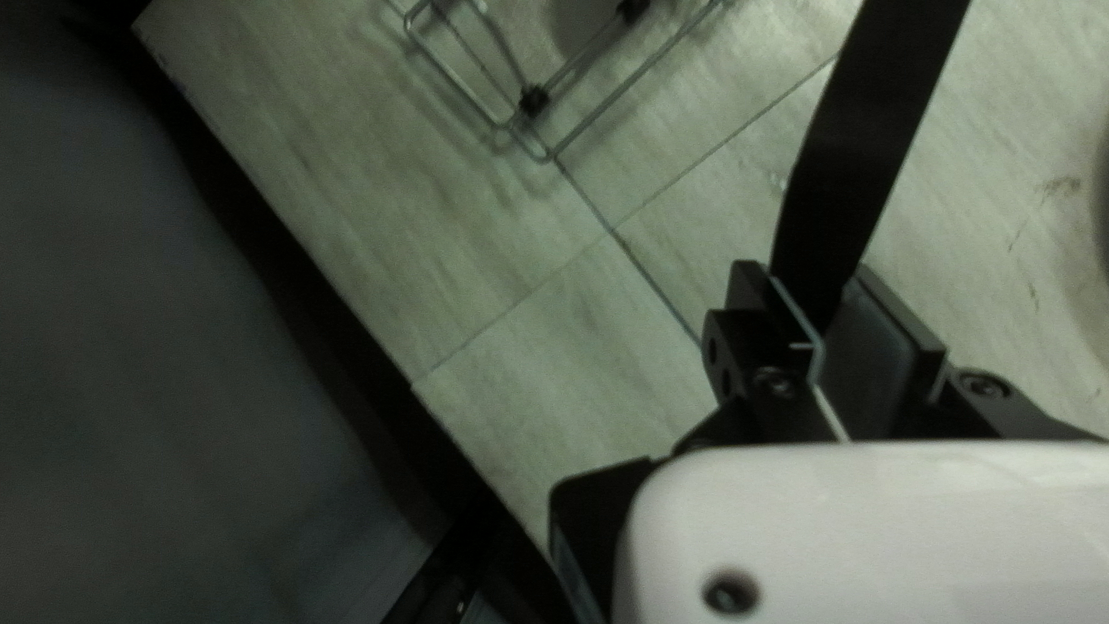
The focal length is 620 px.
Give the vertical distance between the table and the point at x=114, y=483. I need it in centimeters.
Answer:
16.9cm
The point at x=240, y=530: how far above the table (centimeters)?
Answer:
12.1cm
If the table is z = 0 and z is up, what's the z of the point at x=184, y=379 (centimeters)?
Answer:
11.6cm
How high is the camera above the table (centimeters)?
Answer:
39.0cm
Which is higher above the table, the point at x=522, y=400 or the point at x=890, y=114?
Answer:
The point at x=890, y=114
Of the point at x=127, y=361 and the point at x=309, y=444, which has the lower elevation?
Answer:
The point at x=309, y=444
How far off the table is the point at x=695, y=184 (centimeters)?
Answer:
0.0cm
